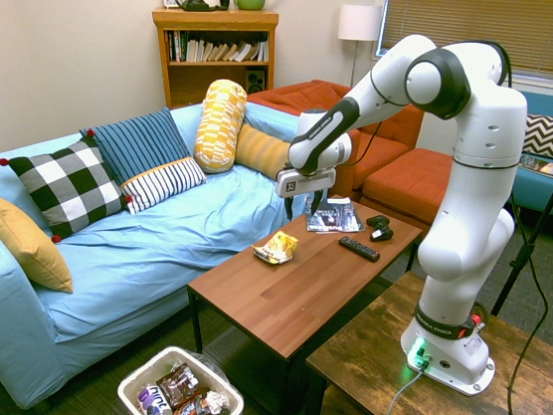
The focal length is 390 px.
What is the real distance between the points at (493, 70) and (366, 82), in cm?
23.7
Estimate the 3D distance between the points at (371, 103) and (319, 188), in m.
0.42
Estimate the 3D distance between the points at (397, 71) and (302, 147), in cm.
29.2
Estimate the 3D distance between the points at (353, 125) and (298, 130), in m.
0.24
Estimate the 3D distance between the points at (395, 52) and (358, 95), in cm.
11.8
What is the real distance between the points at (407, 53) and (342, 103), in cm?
16.7
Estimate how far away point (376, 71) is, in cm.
80.1
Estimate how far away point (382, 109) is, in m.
0.85
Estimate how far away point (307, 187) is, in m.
1.22
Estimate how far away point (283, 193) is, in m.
1.19
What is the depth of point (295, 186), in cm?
119.2
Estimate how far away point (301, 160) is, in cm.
100.1
